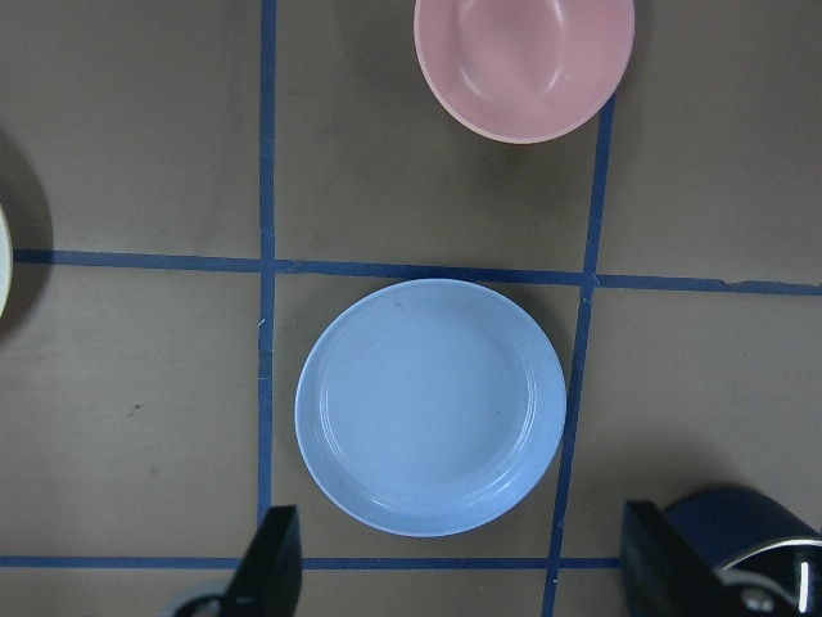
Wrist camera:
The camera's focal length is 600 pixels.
Q: lateral offset of the pink plate at <523, 70> from the end effector's fingertips. Use inches.
Answer:
2.5in right.
Forward gap along the tool axis between gripper tips and the blue plate at <429, 417> in inches?
Answer:
11.7in.
Distance from the jaw tips to the pink plate at <523, 70> along the approach axis in inches?
Answer:
10.7in.
